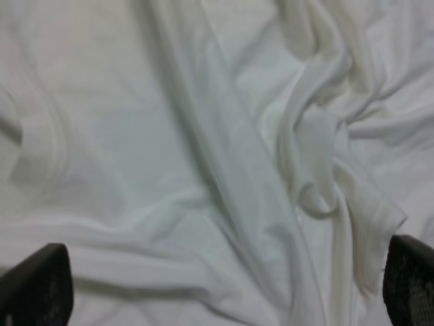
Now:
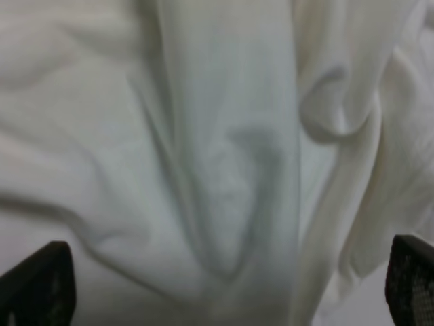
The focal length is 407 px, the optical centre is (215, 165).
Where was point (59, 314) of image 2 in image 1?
on the gripper
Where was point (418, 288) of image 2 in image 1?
on the gripper
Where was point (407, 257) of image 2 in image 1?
on the gripper
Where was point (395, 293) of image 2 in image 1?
on the gripper
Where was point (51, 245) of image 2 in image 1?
on the gripper
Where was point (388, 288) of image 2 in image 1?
on the gripper
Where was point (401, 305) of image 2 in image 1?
on the gripper
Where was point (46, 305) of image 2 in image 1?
on the gripper
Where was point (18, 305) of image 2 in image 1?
on the gripper
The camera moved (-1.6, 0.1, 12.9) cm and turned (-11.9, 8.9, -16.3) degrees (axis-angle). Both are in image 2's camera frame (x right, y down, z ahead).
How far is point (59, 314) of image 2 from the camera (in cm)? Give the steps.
Match in image 1: it moves with the camera, so can't triangulate
Estimated depth ~ 10.9 cm
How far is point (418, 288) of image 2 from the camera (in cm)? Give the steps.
Match in image 1: it moves with the camera, so can't triangulate
Estimated depth ~ 10.4 cm
